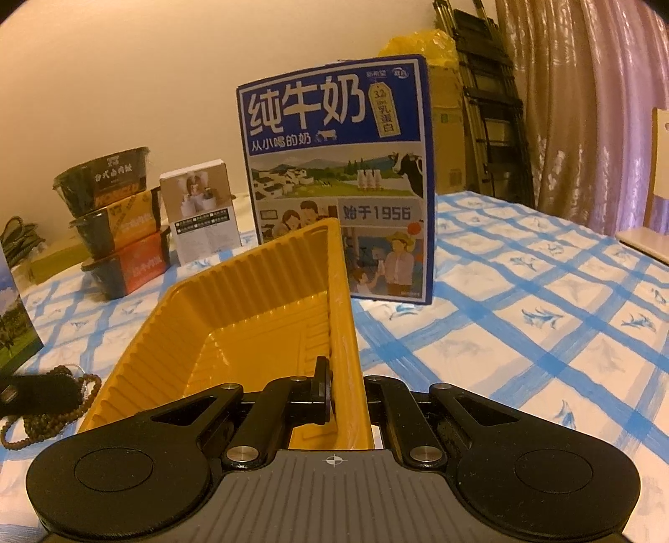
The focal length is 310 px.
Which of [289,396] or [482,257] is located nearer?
[289,396]

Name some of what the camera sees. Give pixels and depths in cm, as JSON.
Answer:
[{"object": "small white box", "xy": [201, 212], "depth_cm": 54.0}, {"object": "blue milk carton", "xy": [337, 178], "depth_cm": 32.3}]

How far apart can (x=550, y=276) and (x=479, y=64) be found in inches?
54.55

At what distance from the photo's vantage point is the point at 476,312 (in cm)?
32.2

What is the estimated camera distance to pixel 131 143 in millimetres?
863

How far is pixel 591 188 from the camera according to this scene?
1.063 meters

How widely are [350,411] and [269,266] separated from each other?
219mm

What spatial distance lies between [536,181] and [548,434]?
1798mm

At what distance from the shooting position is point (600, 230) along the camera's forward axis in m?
1.029

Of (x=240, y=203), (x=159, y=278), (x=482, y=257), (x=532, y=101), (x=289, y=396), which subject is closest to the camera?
(x=289, y=396)

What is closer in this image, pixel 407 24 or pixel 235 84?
pixel 235 84

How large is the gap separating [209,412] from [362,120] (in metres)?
0.299

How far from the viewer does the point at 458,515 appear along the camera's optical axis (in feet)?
0.123

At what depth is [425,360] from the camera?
268mm

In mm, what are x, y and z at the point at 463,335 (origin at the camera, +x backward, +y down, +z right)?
(-291, 46, 129)

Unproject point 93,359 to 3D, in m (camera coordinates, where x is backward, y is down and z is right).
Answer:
(-0.304, 0.090, -0.307)

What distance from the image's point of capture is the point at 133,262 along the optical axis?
1.579ft

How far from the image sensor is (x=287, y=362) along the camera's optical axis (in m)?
0.234
